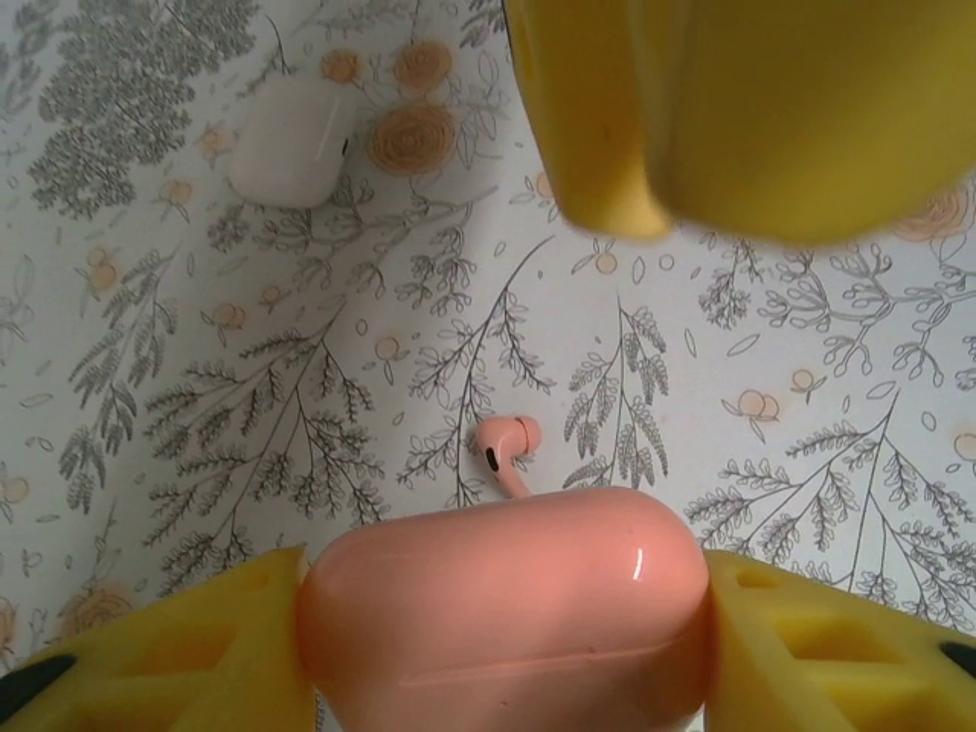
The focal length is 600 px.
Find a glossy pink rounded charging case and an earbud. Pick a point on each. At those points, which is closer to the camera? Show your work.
Glossy pink rounded charging case: at (540, 613), depth ≈ 7.4 cm
Earbud: at (507, 438), depth ≈ 19.8 cm
Compare the depths: 7.4 < 19.8
Closer: glossy pink rounded charging case
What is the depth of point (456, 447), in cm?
21.1
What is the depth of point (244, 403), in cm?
22.4
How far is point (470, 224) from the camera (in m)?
0.240
